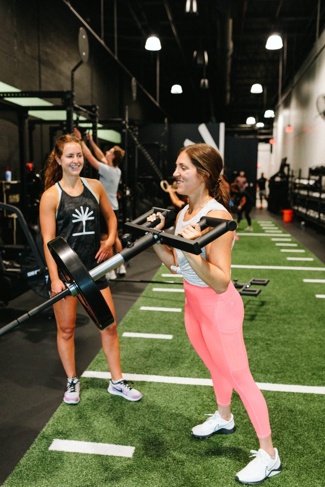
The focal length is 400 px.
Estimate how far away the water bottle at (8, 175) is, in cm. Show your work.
Opposite edges: (7, 166), (8, 182)
Actual size ~ 22.3 cm
Size in the image = sqrt((8 - 7)**2 + (182 - 166)**2) = 16 px
Depth = focal length * actual size / size in the image = 400 * 22.3 / 16 = 557.5 cm
